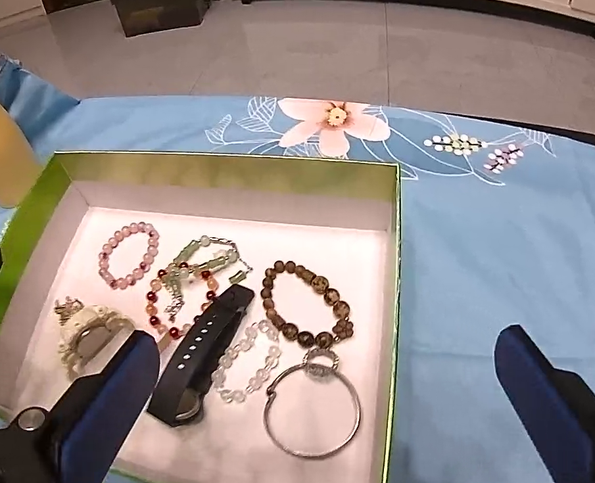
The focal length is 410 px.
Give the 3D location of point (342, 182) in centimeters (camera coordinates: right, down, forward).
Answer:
(2.9, -3.9, 26.5)

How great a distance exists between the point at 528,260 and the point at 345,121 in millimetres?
214

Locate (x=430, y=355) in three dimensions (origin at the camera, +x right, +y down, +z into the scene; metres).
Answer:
(0.085, 0.076, 0.248)

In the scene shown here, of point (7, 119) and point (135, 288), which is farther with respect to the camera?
point (7, 119)

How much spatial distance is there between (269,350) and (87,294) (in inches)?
6.10

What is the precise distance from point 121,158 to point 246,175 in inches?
3.88

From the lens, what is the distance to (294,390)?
0.242 metres

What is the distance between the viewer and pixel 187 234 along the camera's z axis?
1.038ft

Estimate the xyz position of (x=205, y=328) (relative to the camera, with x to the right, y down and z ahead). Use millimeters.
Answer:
(-58, 55, 245)

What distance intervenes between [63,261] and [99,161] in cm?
9.6

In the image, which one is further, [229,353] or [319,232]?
[319,232]

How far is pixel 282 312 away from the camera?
0.900 feet

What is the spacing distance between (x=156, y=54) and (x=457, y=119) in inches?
53.59

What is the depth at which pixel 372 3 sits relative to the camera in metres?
1.478

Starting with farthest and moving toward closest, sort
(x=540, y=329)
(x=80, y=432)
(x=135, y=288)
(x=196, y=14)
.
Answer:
1. (x=196, y=14)
2. (x=135, y=288)
3. (x=540, y=329)
4. (x=80, y=432)

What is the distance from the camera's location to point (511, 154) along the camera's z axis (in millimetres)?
345

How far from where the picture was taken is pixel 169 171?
283 millimetres

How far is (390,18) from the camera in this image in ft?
4.572

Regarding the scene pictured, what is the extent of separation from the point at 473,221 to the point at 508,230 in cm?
3.1

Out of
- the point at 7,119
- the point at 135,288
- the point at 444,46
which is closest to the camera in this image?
the point at 135,288

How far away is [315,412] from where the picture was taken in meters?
0.233

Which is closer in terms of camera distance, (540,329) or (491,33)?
(540,329)

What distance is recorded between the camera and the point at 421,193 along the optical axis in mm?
323
